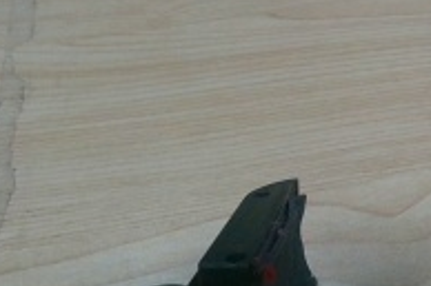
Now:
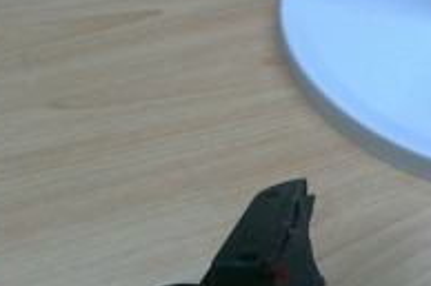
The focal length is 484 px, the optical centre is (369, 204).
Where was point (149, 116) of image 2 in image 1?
[360, 31]
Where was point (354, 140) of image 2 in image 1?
out of view
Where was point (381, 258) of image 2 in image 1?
out of view
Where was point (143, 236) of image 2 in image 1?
[360, 137]
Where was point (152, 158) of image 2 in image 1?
[364, 69]
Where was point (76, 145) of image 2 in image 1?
[293, 51]
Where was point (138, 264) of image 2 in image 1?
[357, 163]
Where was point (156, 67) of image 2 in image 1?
out of view
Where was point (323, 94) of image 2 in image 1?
out of view
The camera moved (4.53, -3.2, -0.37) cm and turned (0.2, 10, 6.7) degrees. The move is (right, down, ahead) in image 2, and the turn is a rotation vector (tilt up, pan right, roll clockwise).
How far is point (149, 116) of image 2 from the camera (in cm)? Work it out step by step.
In image 1: (360, 31)
Lens distortion: small
Without the rotation = (360, 31) rotated by (-0.2, -10, -6.7) degrees = (254, 36)
Parallax in x = 254 - 149 = 105 px
Pixels from centre = 254 - 369 = -115 px
Depth = (focal length * move right - pixels from centre * move ahead) / parallax = (484 * 4.53 - (-115) * (-0.37)) / 105 = (2192.52 - 42.55) / 105 = 2149.97 / 105 = 20.5 cm
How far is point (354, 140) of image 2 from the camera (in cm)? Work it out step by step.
In image 1: out of view, so can't triangulate
Depth by eye ~ 20.8 cm
